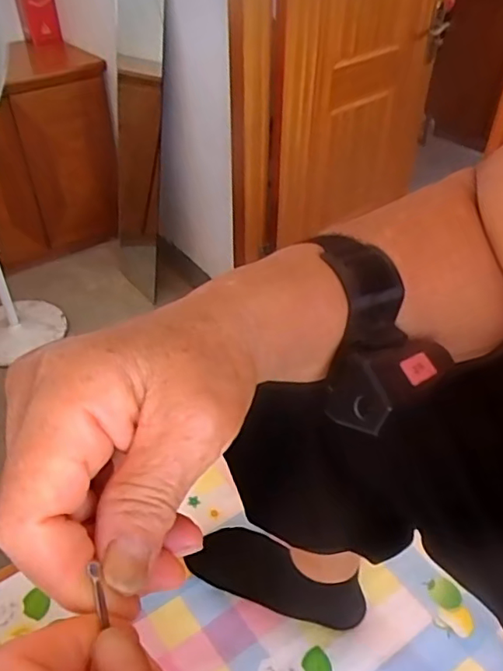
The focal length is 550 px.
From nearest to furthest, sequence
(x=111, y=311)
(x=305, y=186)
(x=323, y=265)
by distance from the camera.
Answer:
1. (x=323, y=265)
2. (x=305, y=186)
3. (x=111, y=311)

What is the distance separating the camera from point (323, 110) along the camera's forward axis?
1.736 meters

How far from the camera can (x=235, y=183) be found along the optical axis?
211.7 cm

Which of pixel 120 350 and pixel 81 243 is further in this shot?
pixel 81 243

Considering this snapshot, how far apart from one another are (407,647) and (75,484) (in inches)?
24.12

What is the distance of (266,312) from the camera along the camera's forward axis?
0.697ft

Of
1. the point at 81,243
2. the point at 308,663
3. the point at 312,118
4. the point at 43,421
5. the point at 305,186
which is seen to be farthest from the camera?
the point at 81,243

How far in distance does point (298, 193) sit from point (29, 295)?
1.052 metres

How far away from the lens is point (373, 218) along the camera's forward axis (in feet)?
0.969

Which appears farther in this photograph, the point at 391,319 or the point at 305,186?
the point at 305,186

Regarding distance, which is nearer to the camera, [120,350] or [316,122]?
[120,350]

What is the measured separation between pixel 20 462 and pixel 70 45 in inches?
93.80

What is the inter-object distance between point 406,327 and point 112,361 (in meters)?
0.172

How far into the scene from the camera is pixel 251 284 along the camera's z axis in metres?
0.221

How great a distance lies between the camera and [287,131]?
6.003 feet

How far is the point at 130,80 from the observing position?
2.153 meters

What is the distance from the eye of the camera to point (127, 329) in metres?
0.172

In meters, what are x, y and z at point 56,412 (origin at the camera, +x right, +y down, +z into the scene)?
(-0.053, 0.021, 0.145)

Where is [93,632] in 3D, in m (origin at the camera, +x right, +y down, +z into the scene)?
(-0.040, 0.076, 0.132)

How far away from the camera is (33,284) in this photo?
6.775ft

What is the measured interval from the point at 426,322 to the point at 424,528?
0.226 metres

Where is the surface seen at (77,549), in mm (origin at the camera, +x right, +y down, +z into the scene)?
(-47, 58, 141)

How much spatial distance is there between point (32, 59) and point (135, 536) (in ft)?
7.576
